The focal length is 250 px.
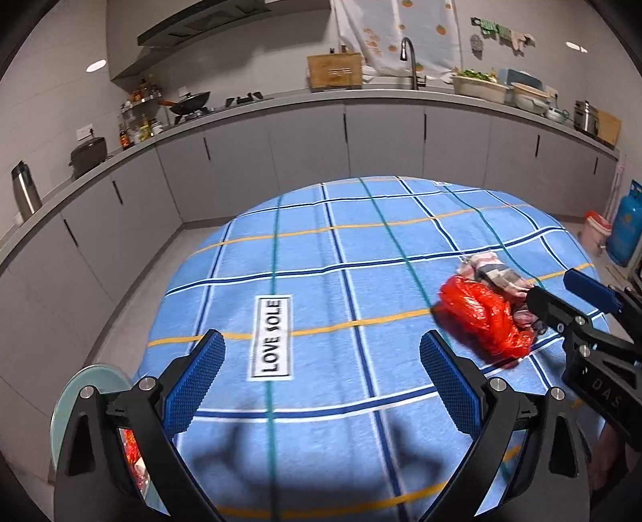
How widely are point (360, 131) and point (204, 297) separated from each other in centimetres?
121.0

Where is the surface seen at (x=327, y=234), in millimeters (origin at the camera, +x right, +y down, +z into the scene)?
(9, -35, 331)

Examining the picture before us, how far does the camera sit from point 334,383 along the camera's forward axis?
17.7 centimetres

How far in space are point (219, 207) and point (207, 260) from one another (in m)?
1.393

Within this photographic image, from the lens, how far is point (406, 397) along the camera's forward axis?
0.159 metres

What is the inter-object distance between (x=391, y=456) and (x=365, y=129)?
4.369 ft

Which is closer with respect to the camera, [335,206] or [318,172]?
[335,206]

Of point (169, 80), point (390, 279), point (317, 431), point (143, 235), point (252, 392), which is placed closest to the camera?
point (317, 431)

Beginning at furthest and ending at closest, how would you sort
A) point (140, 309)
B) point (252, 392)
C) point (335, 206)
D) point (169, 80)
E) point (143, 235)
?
point (169, 80)
point (143, 235)
point (140, 309)
point (335, 206)
point (252, 392)

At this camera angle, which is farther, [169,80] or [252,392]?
[169,80]

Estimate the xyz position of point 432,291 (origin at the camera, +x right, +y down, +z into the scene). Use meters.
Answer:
(0.117, 0.032, 0.241)

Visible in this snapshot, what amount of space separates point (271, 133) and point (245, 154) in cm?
20.2

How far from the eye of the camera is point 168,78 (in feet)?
4.477

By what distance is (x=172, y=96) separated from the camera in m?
1.476

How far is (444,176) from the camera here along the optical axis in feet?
4.125

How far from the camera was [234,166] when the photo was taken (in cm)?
135.0

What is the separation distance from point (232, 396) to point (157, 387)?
123 millimetres

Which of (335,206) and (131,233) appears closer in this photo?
(335,206)

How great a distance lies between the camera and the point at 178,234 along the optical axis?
162.7cm

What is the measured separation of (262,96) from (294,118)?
48.3cm

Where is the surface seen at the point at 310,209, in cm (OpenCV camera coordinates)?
(-1.6, -8.1, 38.8)

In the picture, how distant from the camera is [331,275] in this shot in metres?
0.272

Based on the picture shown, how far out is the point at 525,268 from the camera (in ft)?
0.774
